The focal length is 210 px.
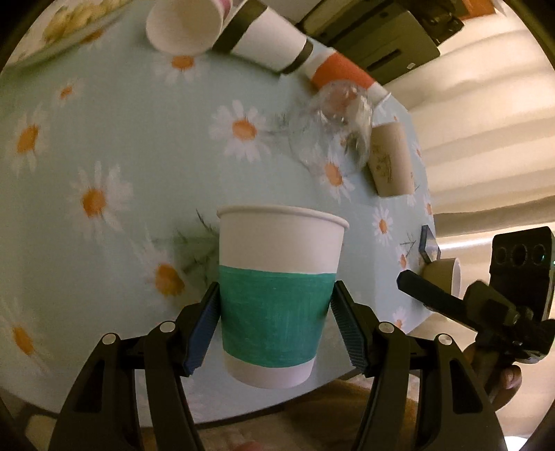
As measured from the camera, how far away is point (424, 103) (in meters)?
0.733

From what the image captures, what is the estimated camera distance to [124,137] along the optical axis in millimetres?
116

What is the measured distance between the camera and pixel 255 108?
178mm

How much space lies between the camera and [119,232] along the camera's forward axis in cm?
11.2

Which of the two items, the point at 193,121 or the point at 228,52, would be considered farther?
the point at 228,52

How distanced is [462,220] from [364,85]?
75.5cm

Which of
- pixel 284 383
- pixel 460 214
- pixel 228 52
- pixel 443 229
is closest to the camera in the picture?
pixel 284 383

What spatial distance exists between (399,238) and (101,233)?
346 mm

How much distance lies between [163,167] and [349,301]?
0.475 feet

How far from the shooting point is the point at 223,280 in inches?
3.95

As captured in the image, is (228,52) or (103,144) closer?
(103,144)

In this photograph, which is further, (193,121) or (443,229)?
(443,229)

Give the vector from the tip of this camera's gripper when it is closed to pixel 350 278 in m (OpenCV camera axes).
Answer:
(0.078, 0.014, 0.086)

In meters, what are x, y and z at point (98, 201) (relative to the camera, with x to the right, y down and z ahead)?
(-0.120, -0.021, 0.105)

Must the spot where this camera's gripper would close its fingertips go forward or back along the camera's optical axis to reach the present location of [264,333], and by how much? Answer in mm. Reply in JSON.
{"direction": "back", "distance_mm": 42}

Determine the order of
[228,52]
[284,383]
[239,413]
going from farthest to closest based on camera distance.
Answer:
1. [228,52]
2. [239,413]
3. [284,383]

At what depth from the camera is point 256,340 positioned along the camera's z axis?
89 millimetres

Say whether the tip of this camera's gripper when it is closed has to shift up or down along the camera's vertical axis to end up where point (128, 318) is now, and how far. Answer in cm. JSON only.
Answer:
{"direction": "down", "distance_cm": 2.2}

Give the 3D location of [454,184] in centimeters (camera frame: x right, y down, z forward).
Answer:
(72.7, -19.6, 64.4)

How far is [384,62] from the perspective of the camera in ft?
2.302

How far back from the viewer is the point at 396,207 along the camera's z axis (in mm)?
290

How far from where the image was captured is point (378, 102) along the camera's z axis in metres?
0.187

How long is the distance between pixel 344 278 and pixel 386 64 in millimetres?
1104

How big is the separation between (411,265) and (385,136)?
0.214 meters

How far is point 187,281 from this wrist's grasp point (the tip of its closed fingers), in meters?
0.062

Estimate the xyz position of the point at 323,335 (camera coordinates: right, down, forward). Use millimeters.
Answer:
(44, 101, 189)

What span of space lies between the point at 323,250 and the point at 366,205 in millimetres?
178
